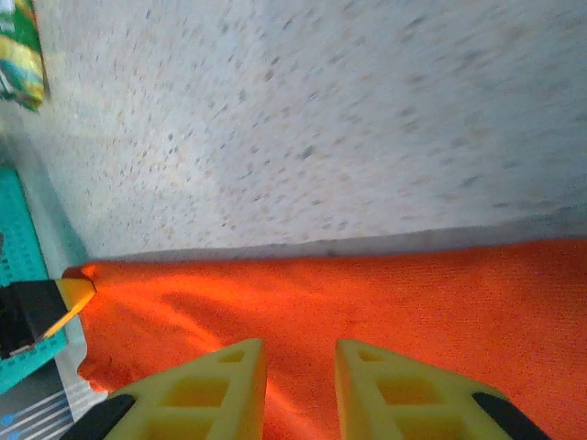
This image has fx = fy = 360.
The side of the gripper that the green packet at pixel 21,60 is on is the left.
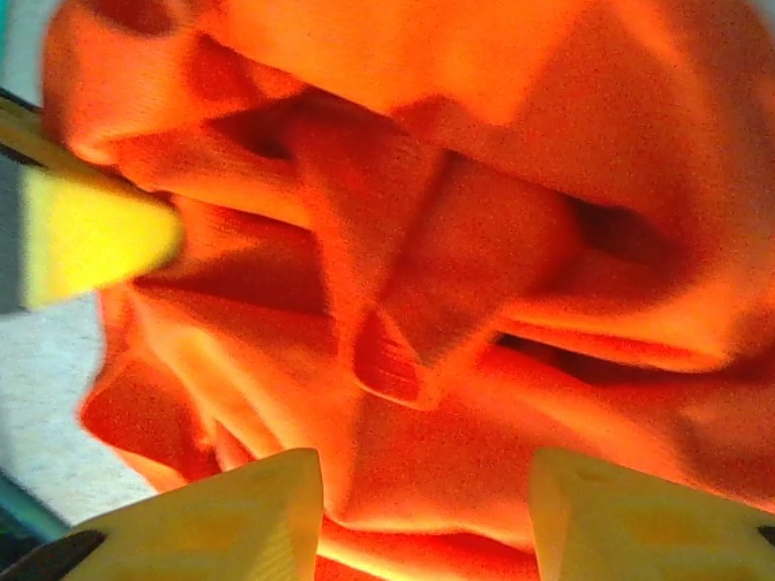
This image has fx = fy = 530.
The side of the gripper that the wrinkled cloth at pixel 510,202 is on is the right.
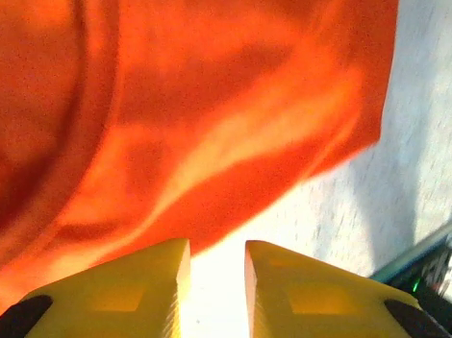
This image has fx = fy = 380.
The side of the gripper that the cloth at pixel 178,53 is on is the left.
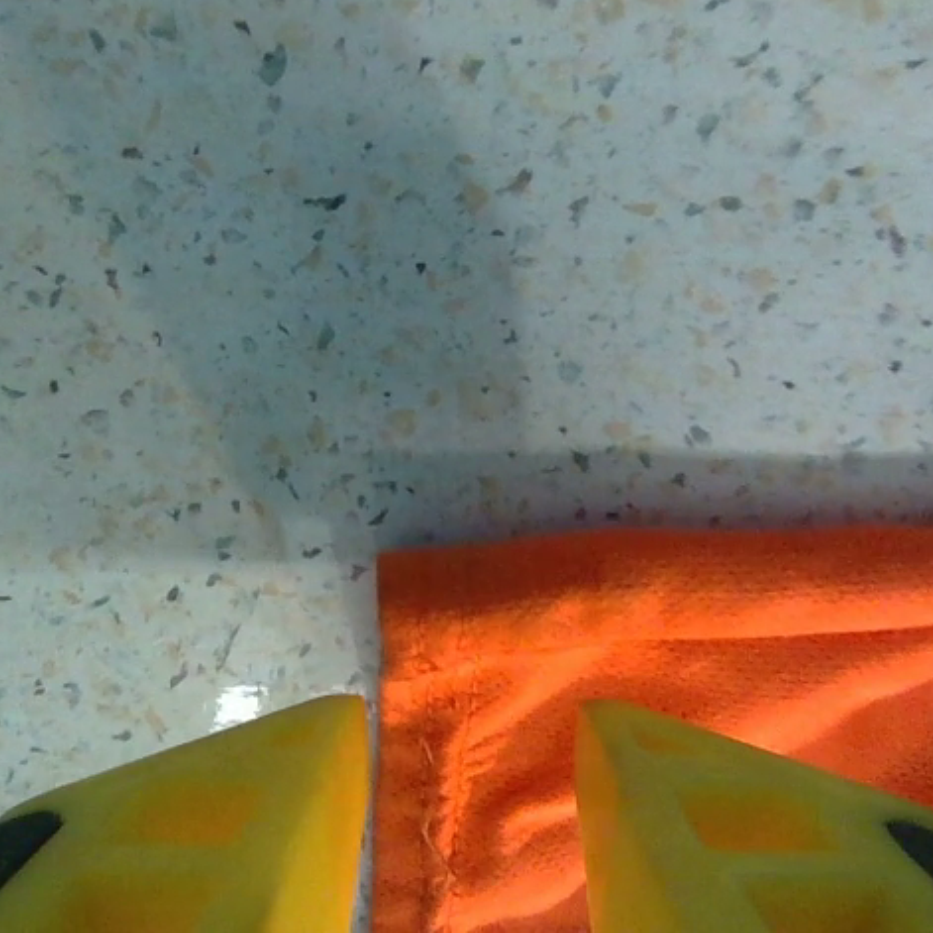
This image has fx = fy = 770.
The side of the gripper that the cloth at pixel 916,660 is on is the right.
